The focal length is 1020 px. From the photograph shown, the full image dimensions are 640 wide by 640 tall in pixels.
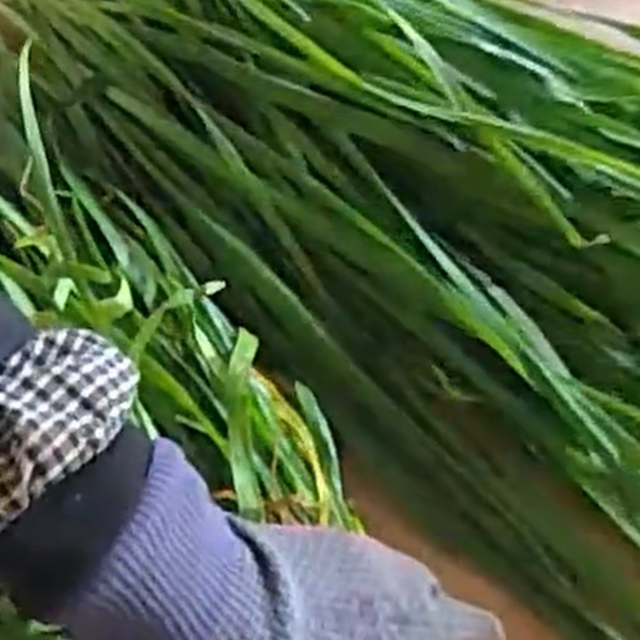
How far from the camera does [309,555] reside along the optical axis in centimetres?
34.0

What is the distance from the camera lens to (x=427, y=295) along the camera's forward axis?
1.414ft

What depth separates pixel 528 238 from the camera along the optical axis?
0.452m

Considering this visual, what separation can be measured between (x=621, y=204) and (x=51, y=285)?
250 millimetres

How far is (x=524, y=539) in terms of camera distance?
0.424 meters

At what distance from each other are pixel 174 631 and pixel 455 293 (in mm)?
190

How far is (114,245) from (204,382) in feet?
0.241

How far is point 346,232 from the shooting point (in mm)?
430

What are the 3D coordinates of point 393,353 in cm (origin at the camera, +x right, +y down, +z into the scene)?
(2.9, 1.3, 43.6)

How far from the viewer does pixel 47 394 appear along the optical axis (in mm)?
288

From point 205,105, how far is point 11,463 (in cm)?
22.1

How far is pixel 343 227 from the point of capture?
0.430 m

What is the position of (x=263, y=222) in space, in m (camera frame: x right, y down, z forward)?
(-0.024, -0.042, 0.434)

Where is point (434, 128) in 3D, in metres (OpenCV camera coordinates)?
(0.047, -0.082, 0.444)

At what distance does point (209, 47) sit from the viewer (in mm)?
448

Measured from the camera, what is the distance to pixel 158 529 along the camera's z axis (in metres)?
0.306

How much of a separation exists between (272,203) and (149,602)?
19.0 cm
